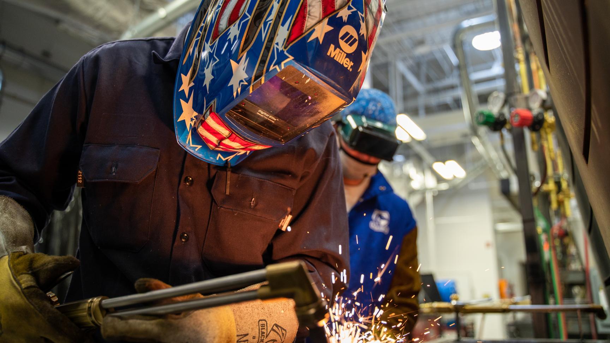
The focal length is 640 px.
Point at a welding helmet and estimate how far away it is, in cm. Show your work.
Pixel: (371, 125)
Opposite edges: (363, 89), (378, 158)
Apparent size = sqrt((378 - 363)^2 + (158 - 89)^2) = 71 px
True size: about 28.2 cm
Distance = focal length * true size / apparent size = 640 * 28.2 / 71 = 254.2 cm
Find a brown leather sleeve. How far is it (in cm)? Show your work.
Pixel: (404, 287)
Opposite edges: (399, 331), (413, 229)
Apparent size = sqrt((413 - 399)^2 + (331 - 229)^2) = 103 px
True size: about 40.5 cm
Distance = focal length * true size / apparent size = 640 * 40.5 / 103 = 251.7 cm
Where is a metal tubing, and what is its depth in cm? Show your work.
Pixel: (514, 308)
Opposite edges: (423, 308), (604, 310)
Apparent size = sqrt((604 - 423)^2 + (310 - 308)^2) = 181 px
True size: about 67.4 cm
Distance = focal length * true size / apparent size = 640 * 67.4 / 181 = 238.3 cm
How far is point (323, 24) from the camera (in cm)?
151.7
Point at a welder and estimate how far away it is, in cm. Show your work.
Pixel: (377, 217)
Opposite edges: (363, 89), (392, 336)
Apparent size = sqrt((392 - 363)^2 + (336 - 89)^2) = 249 px
True size: about 101.0 cm
Distance = focal length * true size / apparent size = 640 * 101.0 / 249 = 259.6 cm
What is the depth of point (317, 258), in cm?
178.1
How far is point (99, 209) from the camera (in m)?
1.693
